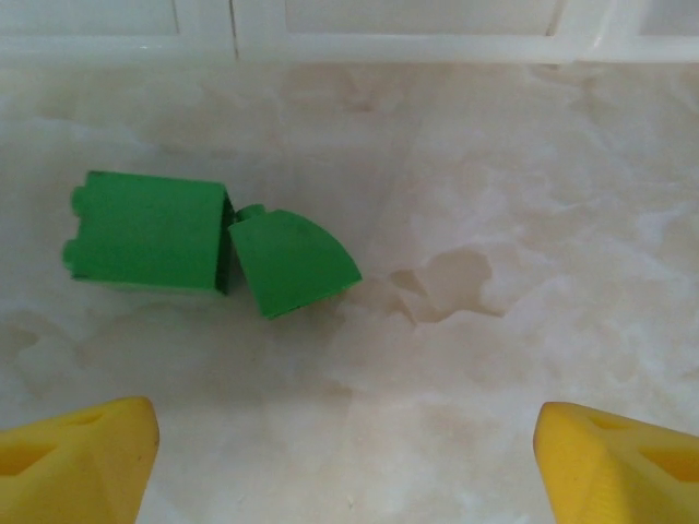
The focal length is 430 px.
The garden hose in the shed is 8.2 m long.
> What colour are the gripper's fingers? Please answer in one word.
Yellow
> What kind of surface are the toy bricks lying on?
They are on a pale, marble-patterned surface.
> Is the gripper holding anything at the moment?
No, its fingers are open and nothing is between their tips.
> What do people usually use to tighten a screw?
A screwdriver
> What's the distance to the spot at (437, 44) from the camera position in centimetres?
14.0
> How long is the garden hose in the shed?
8.2 m
